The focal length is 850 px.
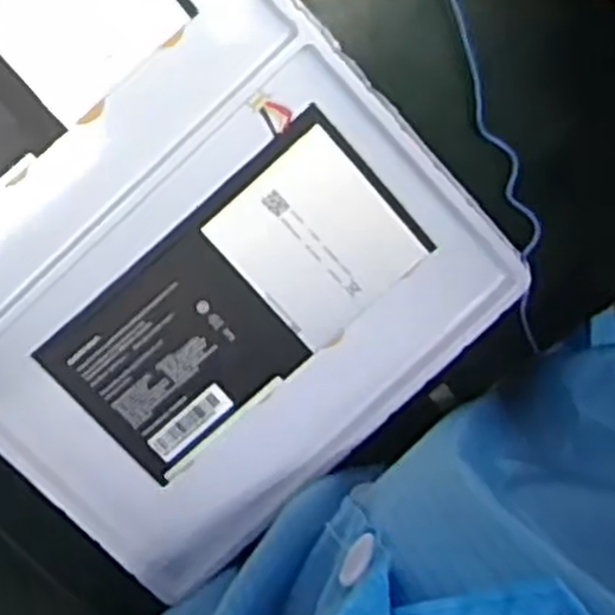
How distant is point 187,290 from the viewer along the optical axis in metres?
0.39

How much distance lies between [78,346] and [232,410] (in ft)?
0.26

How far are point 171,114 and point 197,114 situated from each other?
12mm

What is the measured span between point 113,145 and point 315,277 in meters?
0.11

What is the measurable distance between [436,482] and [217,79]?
19.0 centimetres

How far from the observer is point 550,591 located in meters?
0.24

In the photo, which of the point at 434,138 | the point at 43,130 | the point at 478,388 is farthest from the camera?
the point at 478,388

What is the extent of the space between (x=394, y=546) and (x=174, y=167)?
18.4cm

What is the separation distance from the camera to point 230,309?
39.9 cm

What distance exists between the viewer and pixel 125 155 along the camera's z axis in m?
0.37

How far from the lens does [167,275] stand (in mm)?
389

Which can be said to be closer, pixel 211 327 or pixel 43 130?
pixel 43 130

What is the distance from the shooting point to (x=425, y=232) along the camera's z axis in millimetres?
406

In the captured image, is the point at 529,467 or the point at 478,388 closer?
the point at 529,467

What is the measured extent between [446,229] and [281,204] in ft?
0.26

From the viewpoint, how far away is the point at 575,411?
378mm

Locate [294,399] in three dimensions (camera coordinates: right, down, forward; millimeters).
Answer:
(-7, 43, 417)

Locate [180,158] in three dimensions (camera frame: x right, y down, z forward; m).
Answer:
(-0.058, -0.068, 0.378)

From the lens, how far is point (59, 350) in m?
0.39

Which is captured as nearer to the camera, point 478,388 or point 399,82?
point 399,82

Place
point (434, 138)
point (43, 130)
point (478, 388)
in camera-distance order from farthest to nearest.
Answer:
point (478, 388) → point (434, 138) → point (43, 130)

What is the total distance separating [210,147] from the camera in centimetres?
37.8

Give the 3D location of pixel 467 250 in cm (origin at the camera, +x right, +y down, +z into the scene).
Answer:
(7.4, -2.8, 40.9)
